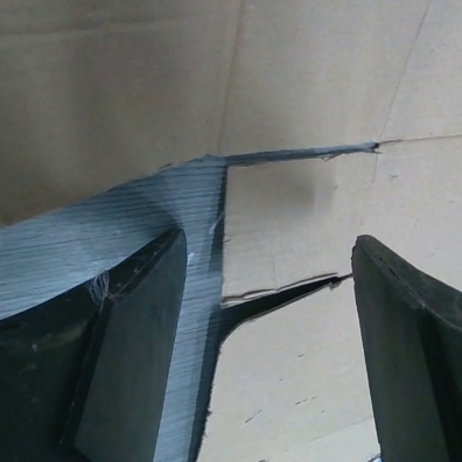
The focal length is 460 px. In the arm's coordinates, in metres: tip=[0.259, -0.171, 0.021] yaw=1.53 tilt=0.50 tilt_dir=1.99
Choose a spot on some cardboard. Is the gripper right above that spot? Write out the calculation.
Cardboard: pixel (274, 410)
Spot straight below the gripper: (252, 217)
Gap right in the picture ≈ 0.011 m
Gap up in the picture ≈ -0.154 m
Picture right, in the arm's axes = (cos(yaw), sin(yaw)) = (cos(1.53), sin(1.53)) = (0.041, 0.999)
Picture up, in the arm's axes = (-sin(yaw), cos(yaw)) = (-0.999, 0.041)
Move = gap right × picture right + gap up × picture up = 0.011 × (0.041, 0.999) + (-0.154) × (-0.999, 0.041) = (0.154, 0.005) m
Target = tip + move = (0.259, -0.171) + (0.154, 0.005) = (0.413, -0.166) m
Distance to move = √(0.154² + 0.005²) = 0.154 m
Lined up (within 0.02 m)? 0.154 ≥ 0.02, so no
